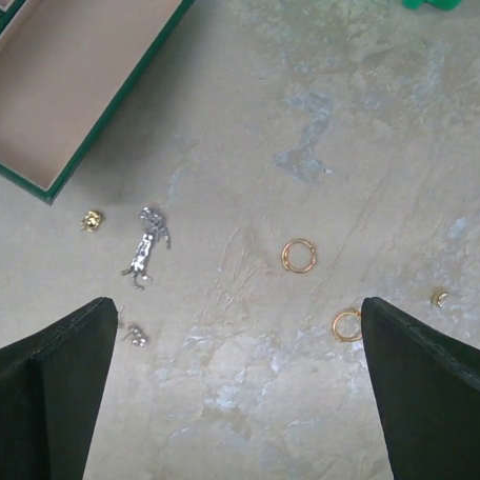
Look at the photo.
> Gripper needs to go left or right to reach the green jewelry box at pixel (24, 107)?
left
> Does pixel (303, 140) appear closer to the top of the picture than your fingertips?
yes
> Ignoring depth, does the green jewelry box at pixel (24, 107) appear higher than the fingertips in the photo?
yes
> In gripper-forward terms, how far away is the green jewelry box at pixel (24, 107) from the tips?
0.130 m
